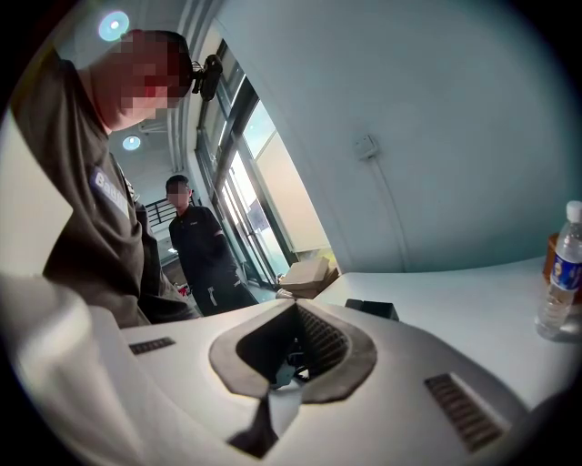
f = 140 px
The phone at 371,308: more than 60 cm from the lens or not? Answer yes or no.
No

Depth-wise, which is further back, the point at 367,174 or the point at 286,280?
The point at 286,280

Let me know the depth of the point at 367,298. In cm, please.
42.6 cm

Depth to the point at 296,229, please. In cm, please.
149.5 cm

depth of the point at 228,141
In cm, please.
163.5 cm

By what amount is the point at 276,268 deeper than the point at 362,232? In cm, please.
149.6 cm

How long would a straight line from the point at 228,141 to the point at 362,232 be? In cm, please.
204.4 cm

